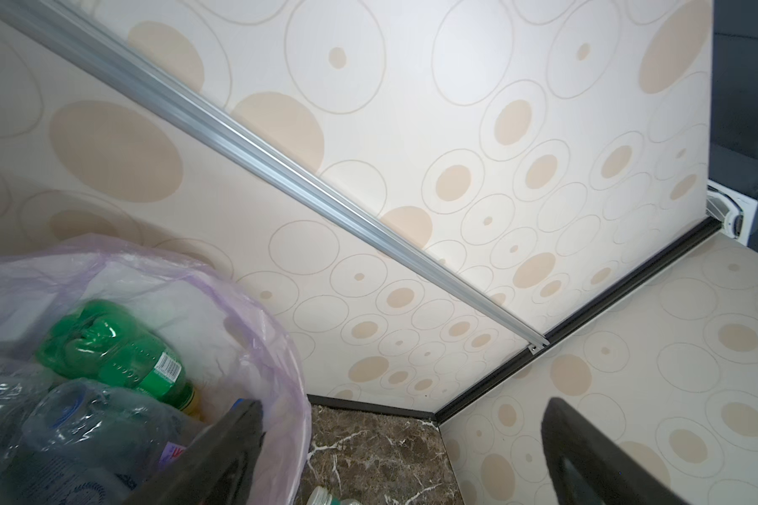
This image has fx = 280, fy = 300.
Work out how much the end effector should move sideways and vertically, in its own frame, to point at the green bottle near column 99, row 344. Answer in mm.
Shift 270 mm to the left and 96 mm down.
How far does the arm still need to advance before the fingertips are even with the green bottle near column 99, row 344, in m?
The green bottle near column 99, row 344: 0.136 m.
